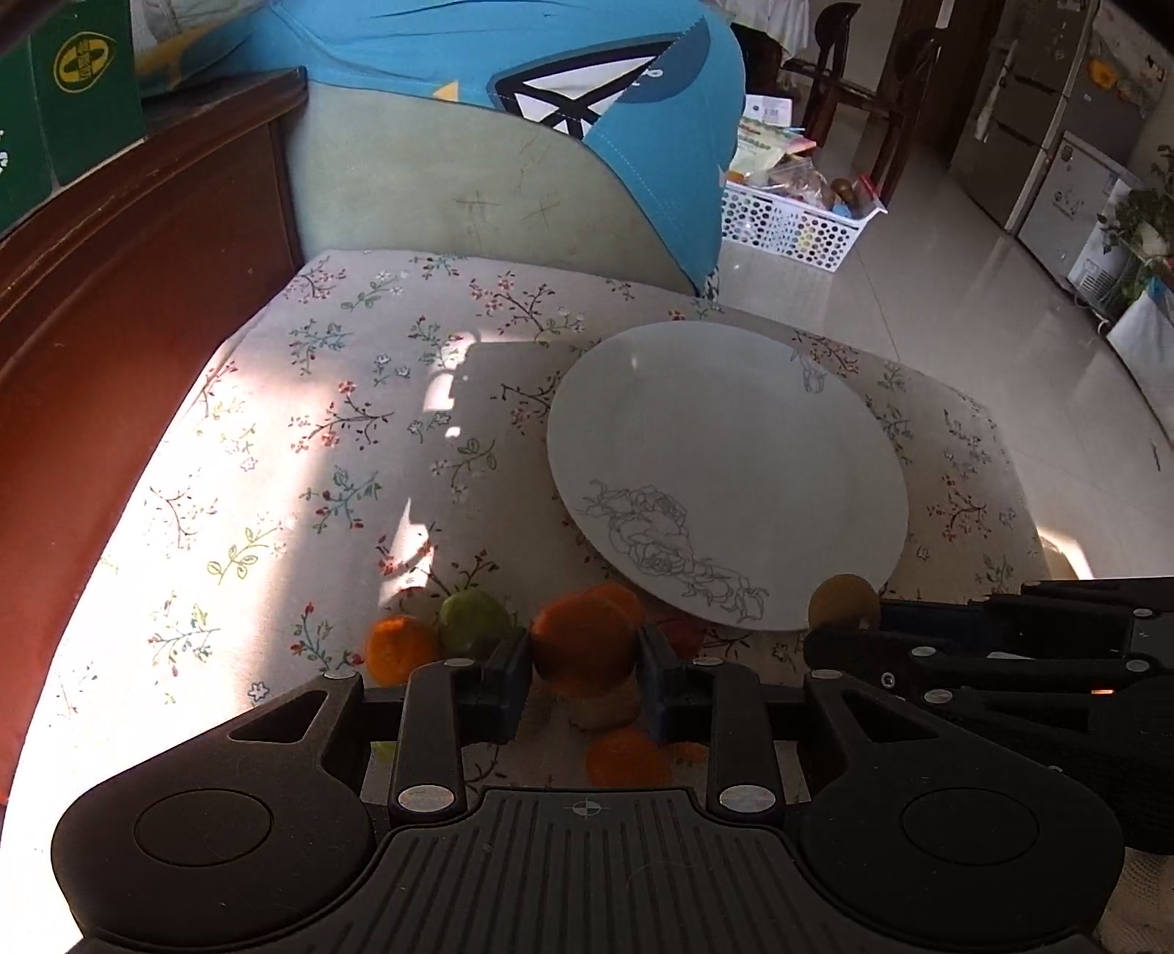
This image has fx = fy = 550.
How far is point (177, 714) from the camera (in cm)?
17.9
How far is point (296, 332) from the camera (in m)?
0.314
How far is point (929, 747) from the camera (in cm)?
6.3
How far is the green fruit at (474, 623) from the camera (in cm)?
21.6
